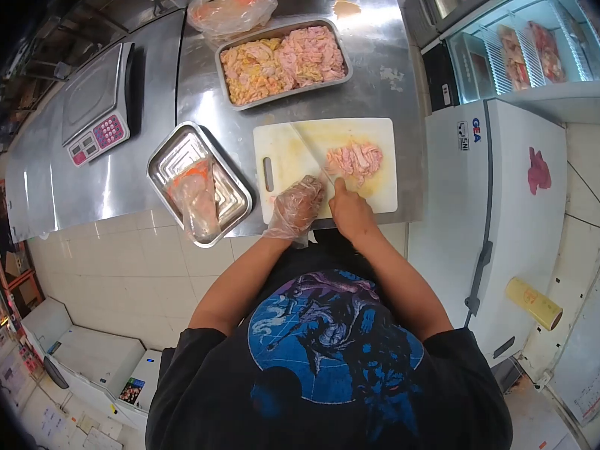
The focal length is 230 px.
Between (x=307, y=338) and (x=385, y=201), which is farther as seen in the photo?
(x=385, y=201)

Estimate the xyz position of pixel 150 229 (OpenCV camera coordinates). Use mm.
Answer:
(-1128, 27, 1475)

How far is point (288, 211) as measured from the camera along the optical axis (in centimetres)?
49.3

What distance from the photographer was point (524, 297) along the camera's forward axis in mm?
548

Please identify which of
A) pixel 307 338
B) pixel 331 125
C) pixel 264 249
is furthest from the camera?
pixel 331 125

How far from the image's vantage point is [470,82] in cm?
81.0

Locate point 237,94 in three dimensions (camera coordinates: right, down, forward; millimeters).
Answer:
(-155, -314, 478)

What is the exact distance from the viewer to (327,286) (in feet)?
1.22

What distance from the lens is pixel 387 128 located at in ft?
1.72

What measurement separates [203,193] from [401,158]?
0.52 m

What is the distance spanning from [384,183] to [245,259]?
0.38 m

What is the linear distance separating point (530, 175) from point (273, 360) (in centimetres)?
104.8

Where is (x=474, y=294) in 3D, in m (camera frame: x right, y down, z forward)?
(0.724, 0.288, 0.725)

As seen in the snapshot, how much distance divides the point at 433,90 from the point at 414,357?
62.31 inches

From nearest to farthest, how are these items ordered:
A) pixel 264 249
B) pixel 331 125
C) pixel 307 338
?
pixel 307 338 < pixel 264 249 < pixel 331 125

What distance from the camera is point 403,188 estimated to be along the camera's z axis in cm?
55.3

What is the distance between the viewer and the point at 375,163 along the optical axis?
1.729 ft

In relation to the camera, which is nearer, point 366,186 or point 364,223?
point 364,223

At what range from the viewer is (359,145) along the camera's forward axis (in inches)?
20.63

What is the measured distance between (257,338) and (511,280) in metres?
1.04

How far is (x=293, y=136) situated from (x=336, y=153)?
0.359ft

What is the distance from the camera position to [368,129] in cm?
51.9
